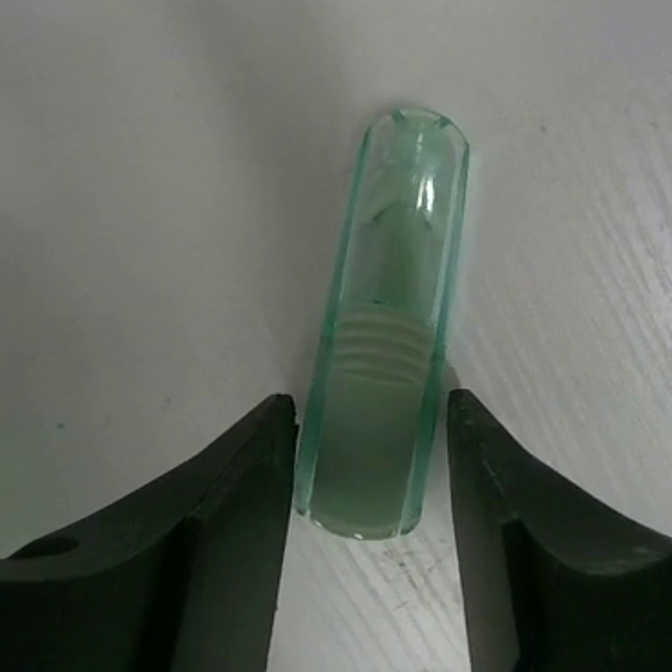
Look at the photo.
> In this picture, how far from the camera is the pale green tube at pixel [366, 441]? In cm, please. A rough figure will do.
It's roughly 14 centimetres from the lens.
